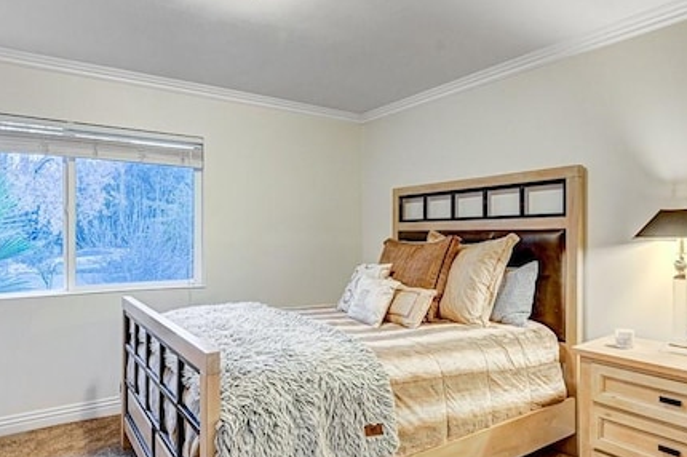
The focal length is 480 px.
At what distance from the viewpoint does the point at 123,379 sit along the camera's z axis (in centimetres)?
276

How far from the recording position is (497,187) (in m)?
3.33

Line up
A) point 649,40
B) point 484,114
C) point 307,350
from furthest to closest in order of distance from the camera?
point 484,114 → point 649,40 → point 307,350

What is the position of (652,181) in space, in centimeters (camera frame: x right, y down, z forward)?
(165, -25, 256)

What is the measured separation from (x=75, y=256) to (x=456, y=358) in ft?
8.72

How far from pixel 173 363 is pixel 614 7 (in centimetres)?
273

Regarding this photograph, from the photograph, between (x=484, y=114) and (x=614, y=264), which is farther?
(x=484, y=114)

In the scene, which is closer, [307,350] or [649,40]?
[307,350]

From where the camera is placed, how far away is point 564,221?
2.90 metres

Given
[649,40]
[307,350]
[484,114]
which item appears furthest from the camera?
[484,114]

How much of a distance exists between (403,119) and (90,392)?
3.24 metres

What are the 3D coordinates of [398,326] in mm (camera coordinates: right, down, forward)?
(314, 563, 2729)

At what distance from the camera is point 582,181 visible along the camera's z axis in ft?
9.34

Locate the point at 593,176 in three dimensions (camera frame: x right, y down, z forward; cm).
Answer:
(147, -31, 282)

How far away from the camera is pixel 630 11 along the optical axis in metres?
2.50

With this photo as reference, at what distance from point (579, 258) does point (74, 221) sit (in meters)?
3.32

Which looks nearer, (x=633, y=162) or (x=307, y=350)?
(x=307, y=350)

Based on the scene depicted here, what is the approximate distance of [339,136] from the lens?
179 inches

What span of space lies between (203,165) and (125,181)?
1.92 feet

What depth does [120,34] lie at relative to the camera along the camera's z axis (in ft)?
8.99

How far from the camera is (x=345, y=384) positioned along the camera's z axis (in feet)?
6.01

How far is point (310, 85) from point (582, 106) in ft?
6.34

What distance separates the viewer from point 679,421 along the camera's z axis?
198 centimetres
